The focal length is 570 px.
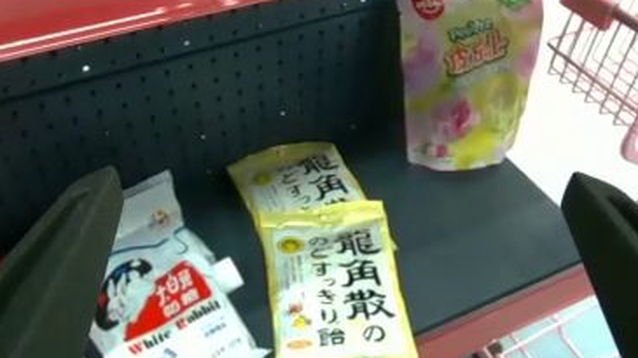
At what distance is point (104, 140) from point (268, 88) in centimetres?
18.2

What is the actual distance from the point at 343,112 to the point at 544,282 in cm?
29.7

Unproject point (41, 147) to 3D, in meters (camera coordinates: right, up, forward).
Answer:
(-0.274, 0.031, 0.559)

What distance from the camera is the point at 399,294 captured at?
1.760ft

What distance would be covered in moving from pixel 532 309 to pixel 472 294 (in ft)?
0.230

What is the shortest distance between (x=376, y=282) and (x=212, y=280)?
15.5 cm

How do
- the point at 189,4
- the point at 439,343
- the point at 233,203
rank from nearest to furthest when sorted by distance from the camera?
1. the point at 189,4
2. the point at 439,343
3. the point at 233,203

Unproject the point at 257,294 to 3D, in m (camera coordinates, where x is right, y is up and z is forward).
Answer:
(-0.059, -0.112, 0.546)

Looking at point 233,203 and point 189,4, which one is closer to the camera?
point 189,4

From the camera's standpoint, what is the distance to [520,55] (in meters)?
0.652

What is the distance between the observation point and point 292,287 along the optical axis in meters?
0.533

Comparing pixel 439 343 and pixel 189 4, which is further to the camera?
pixel 439 343

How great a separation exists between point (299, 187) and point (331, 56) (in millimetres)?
150

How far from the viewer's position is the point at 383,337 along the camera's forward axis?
0.502 m

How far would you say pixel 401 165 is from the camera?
0.692 meters

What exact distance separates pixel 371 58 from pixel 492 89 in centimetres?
14.0

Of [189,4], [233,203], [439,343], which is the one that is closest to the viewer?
[189,4]

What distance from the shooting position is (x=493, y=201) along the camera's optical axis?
2.159 feet

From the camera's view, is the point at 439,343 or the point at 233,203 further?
the point at 233,203

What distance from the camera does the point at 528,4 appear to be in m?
0.641

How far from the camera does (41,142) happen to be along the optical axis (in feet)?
1.826

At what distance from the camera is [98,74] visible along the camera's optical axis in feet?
1.782

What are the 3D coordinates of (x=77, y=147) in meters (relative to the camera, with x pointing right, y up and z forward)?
(-0.245, 0.032, 0.577)
